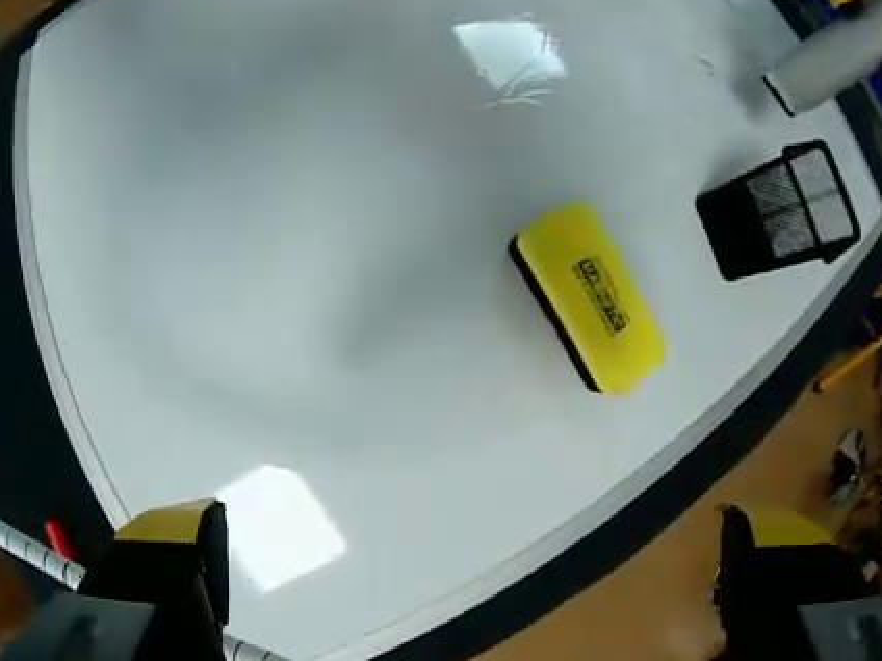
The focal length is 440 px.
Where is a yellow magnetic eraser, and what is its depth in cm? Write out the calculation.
Location: (577, 275)
Edge pixels: (543, 215), (638, 381)
Apparent size = √((638 - 543)² + (381 - 215)²) = 191 px
True size ≈ 11.1 cm
Depth = focal length · true size / apparent size = 440 · 11.1 / 191 = 25.6 cm
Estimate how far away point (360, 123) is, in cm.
24.6
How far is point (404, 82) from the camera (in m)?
0.255
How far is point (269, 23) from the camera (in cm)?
23.7
